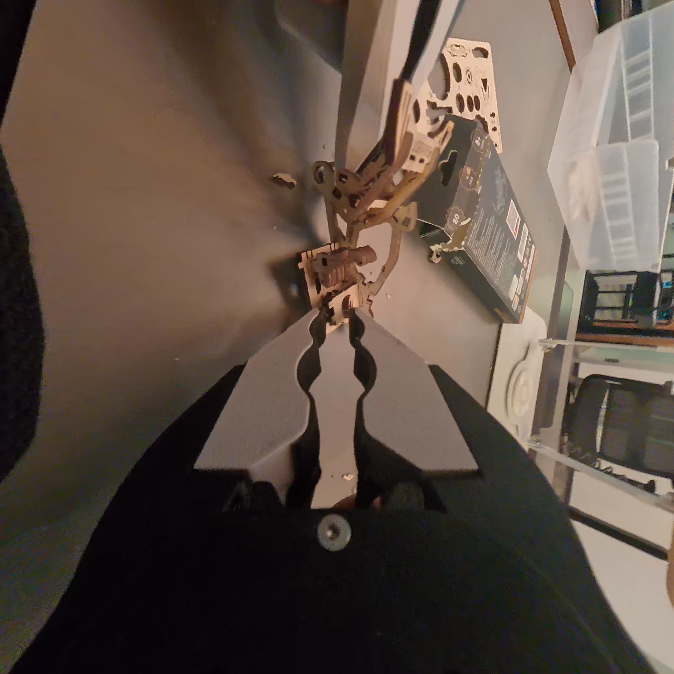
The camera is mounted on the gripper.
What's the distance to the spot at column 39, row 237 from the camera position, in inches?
3.7 inches
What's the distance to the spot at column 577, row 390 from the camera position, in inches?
64.6 inches
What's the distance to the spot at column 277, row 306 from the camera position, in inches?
6.0 inches
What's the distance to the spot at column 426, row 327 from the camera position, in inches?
9.5 inches
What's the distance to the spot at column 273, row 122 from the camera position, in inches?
5.6 inches
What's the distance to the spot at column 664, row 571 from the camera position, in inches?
113.5 inches
